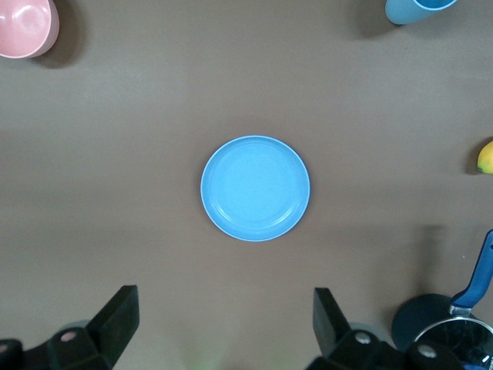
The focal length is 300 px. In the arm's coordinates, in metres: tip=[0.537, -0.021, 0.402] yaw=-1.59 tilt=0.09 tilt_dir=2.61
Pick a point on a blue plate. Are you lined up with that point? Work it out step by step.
Blue plate: pixel (256, 181)
Spot straight below the gripper: (249, 177)
Offset right in the picture ≈ 0.013 m
Offset up in the picture ≈ -0.008 m
Picture right, in the arm's axes = (cos(yaw), sin(yaw)) = (cos(-1.59), sin(-1.59)) = (-0.019, -1.000)
Picture up, in the arm's axes = (-sin(yaw), cos(yaw)) = (1.000, -0.019)
Move = offset right * picture right + offset up * picture up = 0.013 * (-0.019, -1.000) + (-0.008) * (1.000, -0.019) = (-0.008, -0.013) m
Target = tip + move = (0.537, -0.021) + (-0.008, -0.013) = (0.529, -0.034) m
Length of the move = sqrt((-0.008)^2 + (-0.013)^2) = 0.015 m
Lined up (within 0.02 m)? 0.015 < 0.02, so yes
